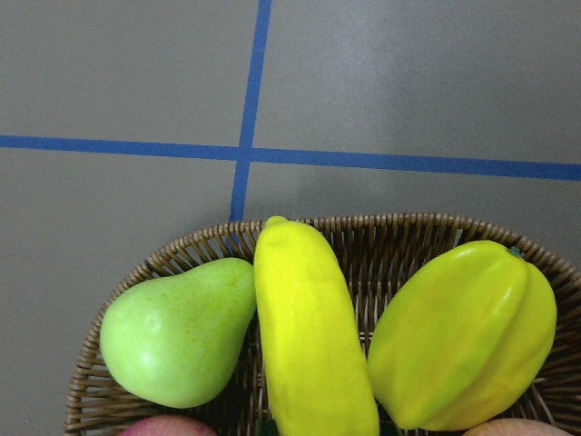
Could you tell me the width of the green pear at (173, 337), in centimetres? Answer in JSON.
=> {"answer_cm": 7.7}
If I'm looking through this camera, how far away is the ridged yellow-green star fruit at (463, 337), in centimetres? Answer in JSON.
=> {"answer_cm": 18.3}
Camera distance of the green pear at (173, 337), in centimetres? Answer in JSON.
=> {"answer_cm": 20.3}
